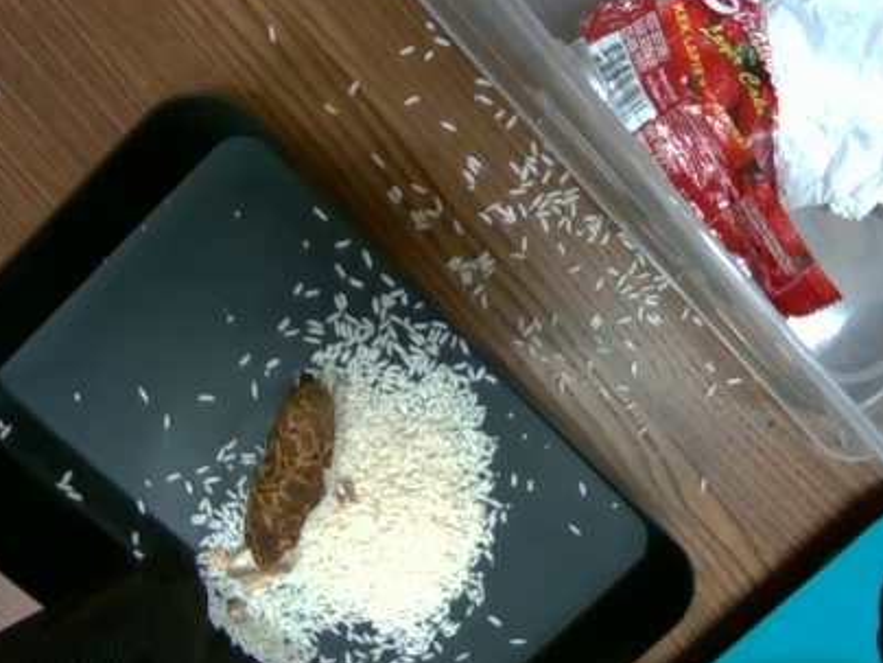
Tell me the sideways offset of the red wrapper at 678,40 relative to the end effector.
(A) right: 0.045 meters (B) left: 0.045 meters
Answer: (A) right: 0.045 meters
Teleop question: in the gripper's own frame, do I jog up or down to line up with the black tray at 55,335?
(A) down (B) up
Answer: (A) down
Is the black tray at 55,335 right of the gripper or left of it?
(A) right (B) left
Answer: (B) left
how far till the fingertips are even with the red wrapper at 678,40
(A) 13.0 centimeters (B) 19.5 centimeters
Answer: (B) 19.5 centimeters
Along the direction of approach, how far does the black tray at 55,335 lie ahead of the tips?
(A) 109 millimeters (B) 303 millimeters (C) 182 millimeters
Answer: (C) 182 millimeters
